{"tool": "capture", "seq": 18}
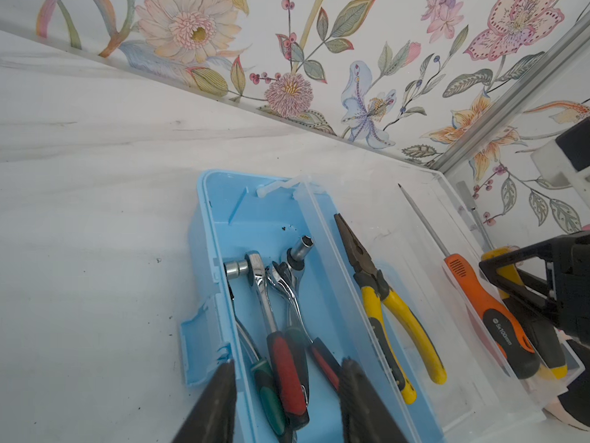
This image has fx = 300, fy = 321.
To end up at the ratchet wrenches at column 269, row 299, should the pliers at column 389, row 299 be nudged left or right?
Left

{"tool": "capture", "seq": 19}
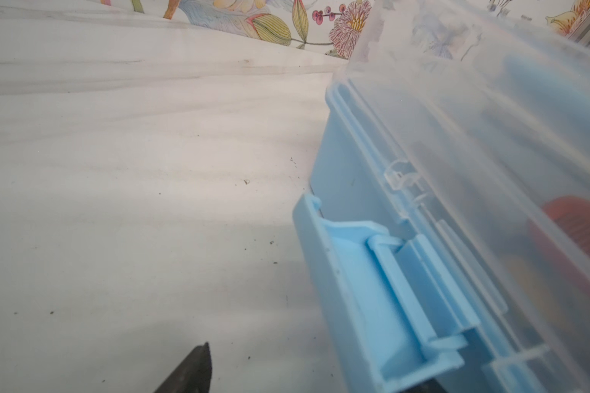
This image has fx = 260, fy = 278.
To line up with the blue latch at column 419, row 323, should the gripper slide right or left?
Right

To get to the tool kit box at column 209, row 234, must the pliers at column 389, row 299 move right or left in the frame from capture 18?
Left

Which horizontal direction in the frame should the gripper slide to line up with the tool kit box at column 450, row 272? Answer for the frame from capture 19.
Right

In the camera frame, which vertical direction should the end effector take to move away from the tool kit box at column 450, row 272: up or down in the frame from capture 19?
Down

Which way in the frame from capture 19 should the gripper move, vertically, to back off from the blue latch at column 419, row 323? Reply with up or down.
Down

